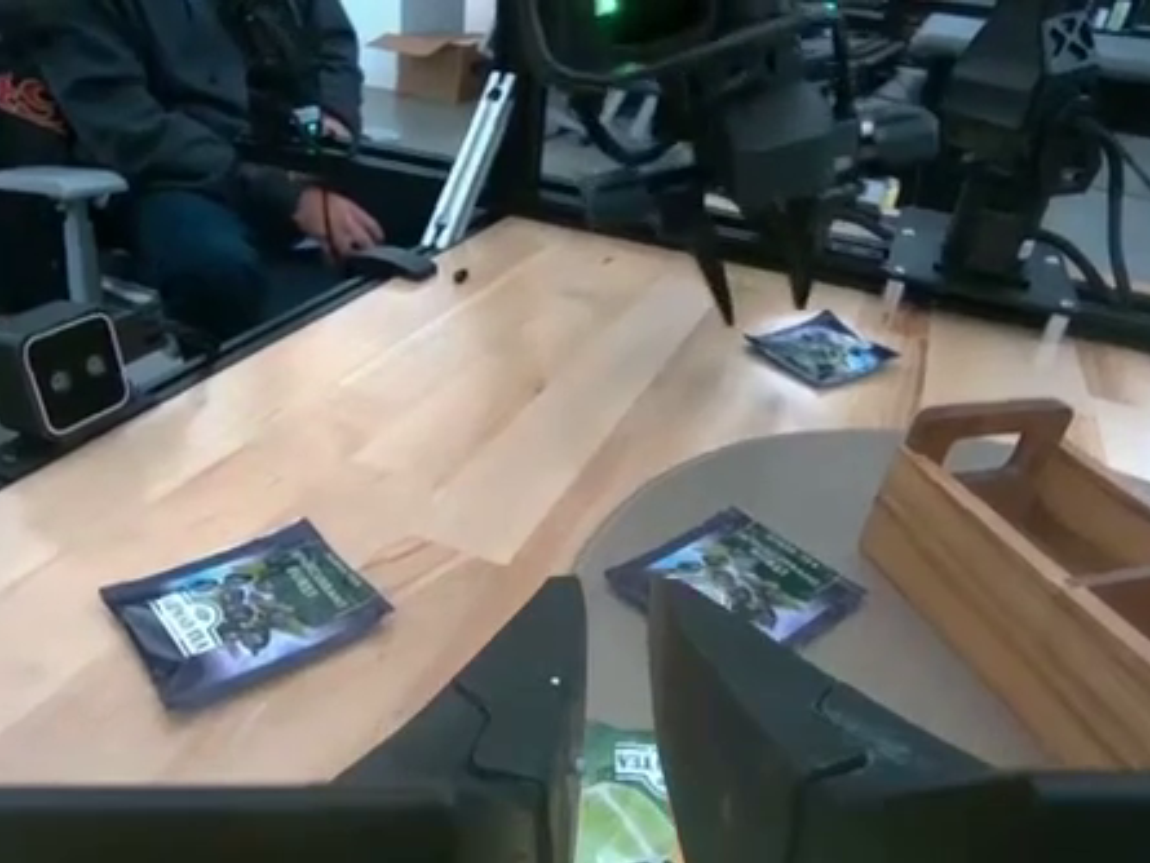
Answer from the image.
Q1. The dark tea packet located at column 239, row 616 width? (Unit: mm) Number only.
A1. 72

Q2. Give the depth of the dark tea packet located at column 239, row 616 relative to the camera. (Unit: mm) Number only.
A2. 273

